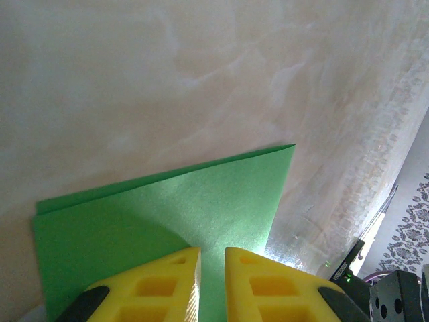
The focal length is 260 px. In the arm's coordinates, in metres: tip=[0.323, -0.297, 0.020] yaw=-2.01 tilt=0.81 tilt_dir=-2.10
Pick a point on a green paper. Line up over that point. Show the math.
Green paper: pixel (202, 208)
Going straight down, the gripper lands at: (204, 253)
Gap right in the image ≈ 0.000 m
Gap up in the image ≈ 0.022 m
Image right, in the arm's axes = (cos(yaw), sin(yaw)) = (cos(-2.01), sin(-2.01)) = (-0.425, -0.905)
Image up, in the arm's axes = (-sin(yaw), cos(yaw)) = (0.905, -0.425)
Move = gap right × image right + gap up × image up = 0.000 × (-0.425, -0.905) + 0.022 × (0.905, -0.425) = (0.020, -0.009) m
Target = tip + move = (0.323, -0.297) + (0.020, -0.009) = (0.343, -0.306) m
Distance to move = √(0.020² + (-0.009)²) = 0.022 m
Lined up before moving (within 0.02 m)? 0.022 ≥ 0.02, so no
